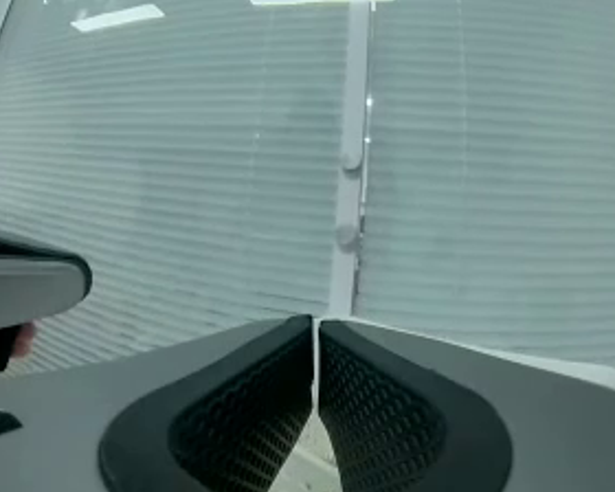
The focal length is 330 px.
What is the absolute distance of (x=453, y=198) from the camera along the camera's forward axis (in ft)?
1.48

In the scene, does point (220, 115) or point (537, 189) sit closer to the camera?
point (537, 189)

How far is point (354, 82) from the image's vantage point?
457 mm

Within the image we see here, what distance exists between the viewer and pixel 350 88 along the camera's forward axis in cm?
46.0

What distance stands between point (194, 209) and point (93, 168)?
0.25 metres

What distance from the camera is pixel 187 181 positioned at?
1.759 feet

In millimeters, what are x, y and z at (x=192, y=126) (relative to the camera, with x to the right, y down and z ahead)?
(-202, -198, 528)

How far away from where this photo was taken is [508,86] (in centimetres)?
41.4

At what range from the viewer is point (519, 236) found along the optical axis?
435 mm

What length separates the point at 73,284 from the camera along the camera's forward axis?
0.15 meters

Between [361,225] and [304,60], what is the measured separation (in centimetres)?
28.2

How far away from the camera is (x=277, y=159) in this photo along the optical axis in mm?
502

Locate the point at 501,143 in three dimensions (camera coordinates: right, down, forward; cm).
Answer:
(28.7, -13.7, 42.7)

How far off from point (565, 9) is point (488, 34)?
15.9 centimetres

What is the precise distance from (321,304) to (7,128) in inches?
33.89

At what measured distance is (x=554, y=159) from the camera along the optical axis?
0.41 metres

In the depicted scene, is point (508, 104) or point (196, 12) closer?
point (508, 104)

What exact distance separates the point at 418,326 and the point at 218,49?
1.840 feet

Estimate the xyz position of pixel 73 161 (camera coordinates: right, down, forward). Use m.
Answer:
(-0.484, -0.148, 0.591)

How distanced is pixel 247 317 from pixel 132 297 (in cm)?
22.2
